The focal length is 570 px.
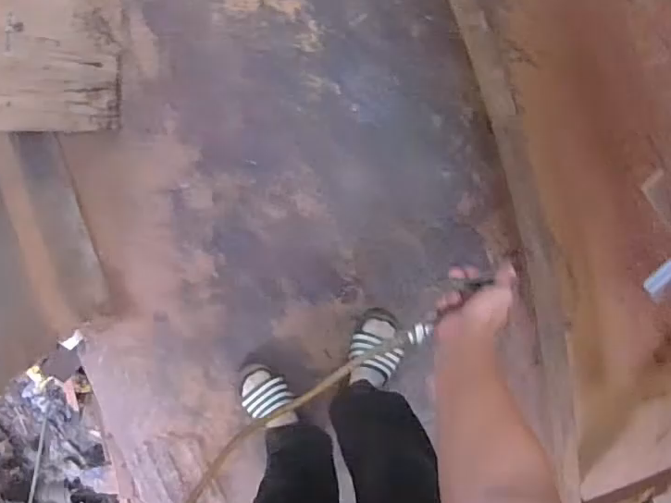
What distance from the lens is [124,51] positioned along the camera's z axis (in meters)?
1.188

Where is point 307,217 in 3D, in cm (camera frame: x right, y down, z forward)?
(-6.3, -7.5, 127.7)

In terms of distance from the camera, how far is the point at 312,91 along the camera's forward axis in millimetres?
1223

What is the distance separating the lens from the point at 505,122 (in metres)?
1.032

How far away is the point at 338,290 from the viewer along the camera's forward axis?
4.236ft

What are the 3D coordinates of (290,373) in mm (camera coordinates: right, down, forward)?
(-104, 286, 1310)

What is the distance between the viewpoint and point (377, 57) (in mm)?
1204

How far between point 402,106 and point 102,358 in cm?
94.5

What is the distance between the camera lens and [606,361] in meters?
1.339

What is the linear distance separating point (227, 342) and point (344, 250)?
34.8 centimetres

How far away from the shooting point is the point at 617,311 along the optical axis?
1328 mm

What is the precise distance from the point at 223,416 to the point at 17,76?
36.50 inches

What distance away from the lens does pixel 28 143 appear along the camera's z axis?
110.0cm

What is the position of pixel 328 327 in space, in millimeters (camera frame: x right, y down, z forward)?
(-15, 174, 1298)

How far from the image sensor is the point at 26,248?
3.308 feet
